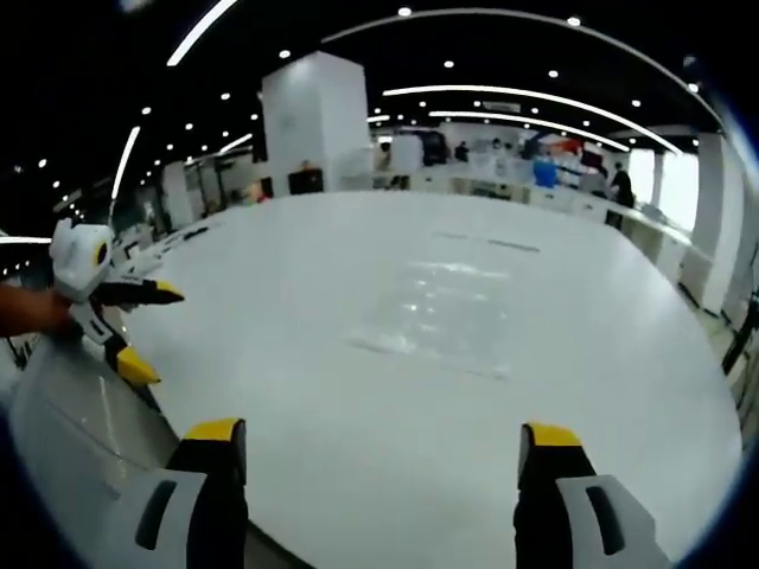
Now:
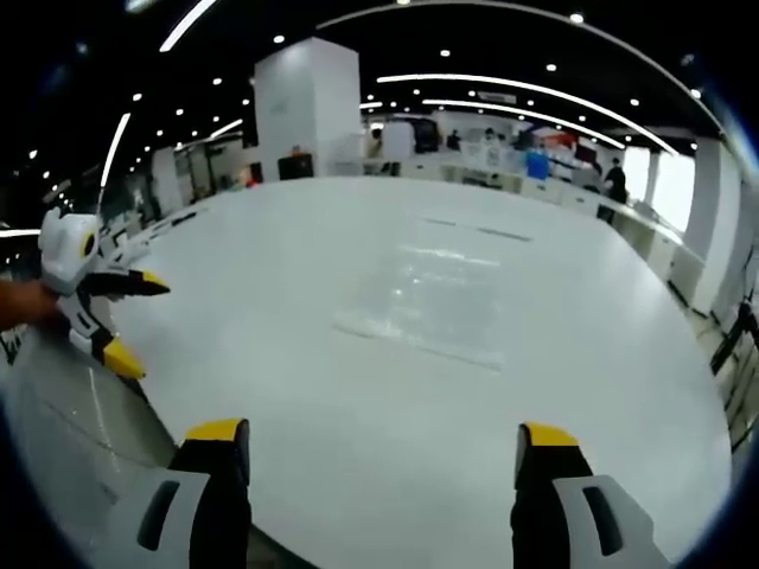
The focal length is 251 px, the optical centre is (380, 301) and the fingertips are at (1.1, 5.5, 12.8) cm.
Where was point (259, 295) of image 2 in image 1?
[271, 310]
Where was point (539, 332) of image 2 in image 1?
[547, 342]
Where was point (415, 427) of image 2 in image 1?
[423, 438]
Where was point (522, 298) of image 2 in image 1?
[532, 308]
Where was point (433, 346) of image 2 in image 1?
[443, 359]
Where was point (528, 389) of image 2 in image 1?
[534, 396]
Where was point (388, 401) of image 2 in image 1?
[397, 413]
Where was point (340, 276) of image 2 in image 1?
[352, 292]
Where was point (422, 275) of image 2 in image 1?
[433, 289]
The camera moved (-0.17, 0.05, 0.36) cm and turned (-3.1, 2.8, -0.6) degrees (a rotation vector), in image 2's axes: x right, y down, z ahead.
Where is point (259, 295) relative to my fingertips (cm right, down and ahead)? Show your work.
In image 1: (271, 310)
Lens distortion: small
Corrected for the turn = (271, 310) rotated by (3.1, -2.8, 0.6) degrees = (256, 295)
Disparity in x = 256 − 259 = -3 px, too small to triangulate
Depth by eye ≈ 31.2 cm
Right of the camera ≈ -16.5 cm
Down from the camera ≈ -0.8 cm
From the fingertips = (right, down, depth) − fingertips = (-16.5, -0.8, 31.2) − (1.1, 5.5, 12.8) = (-17.6, -6.3, 18.4) cm
Between the fingers? no
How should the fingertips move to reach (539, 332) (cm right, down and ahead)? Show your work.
In image 1: (547, 342)
Lens distortion: too large to triangulate
Depth by eye ≈ 24.1 cm
Right of the camera ≈ 17.8 cm
Down from the camera ≈ 3.4 cm
From the fingertips = (right, down, depth) − fingertips = (17.8, 3.4, 24.1) − (1.1, 5.5, 12.8) = (16.7, -2.1, 11.3) cm
Between the fingers? no
